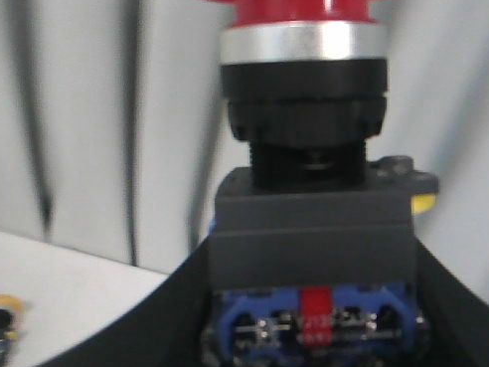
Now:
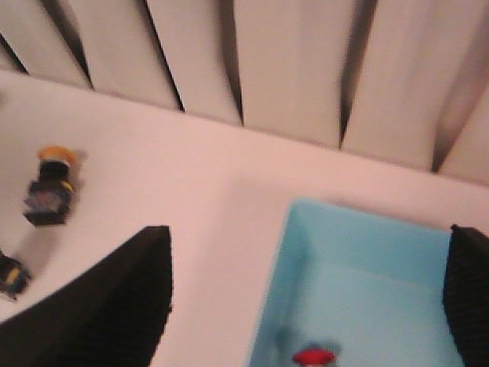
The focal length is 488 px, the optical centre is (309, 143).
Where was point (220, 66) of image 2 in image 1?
[185, 226]
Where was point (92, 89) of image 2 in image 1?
[50, 242]
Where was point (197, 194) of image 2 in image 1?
hidden
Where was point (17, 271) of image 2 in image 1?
out of view
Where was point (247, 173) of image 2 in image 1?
hidden
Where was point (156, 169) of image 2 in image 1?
[102, 325]
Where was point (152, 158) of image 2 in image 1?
[100, 313]
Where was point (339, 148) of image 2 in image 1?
hidden
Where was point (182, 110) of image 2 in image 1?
[134, 266]
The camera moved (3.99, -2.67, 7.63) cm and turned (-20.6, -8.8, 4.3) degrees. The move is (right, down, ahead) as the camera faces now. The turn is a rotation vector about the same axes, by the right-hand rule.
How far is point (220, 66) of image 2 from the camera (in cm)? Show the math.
Same point in image 1: (185, 226)
Lens distortion: small
With the camera's turn undone = (185, 226) rotated by (20.6, 8.8, -4.3) degrees = (263, 55)
Shift in x = 263 - 220 = 43 px
Pixels from centre = 263 - 309 = -46 px
Depth = (focal length × move right - pixels from centre × move ahead) / shift = (488 × 3.99 - (-46) × 7.63) / 43 = (1947.12 - (-350.98)) / 43 = 2298.1 / 43 = 53.4 cm
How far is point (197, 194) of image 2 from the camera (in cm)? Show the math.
Same point in image 1: hidden, so can't triangulate
Estimated depth ≈ 56.0 cm
